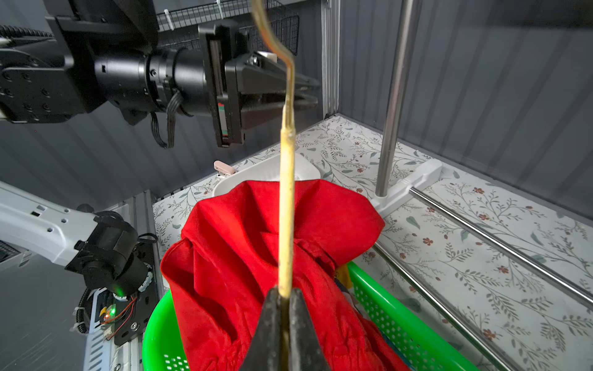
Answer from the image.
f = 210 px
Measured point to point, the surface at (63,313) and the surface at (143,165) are 351 mm apart.
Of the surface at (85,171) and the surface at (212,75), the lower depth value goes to the surface at (212,75).
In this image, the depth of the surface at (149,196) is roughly 618 mm.
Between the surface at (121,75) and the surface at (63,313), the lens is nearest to the surface at (121,75).
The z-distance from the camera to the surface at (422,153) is 580 mm.
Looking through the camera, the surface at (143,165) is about 608 mm away.
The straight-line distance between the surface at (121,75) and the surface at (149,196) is 526 mm.
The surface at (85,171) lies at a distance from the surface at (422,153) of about 908 mm.
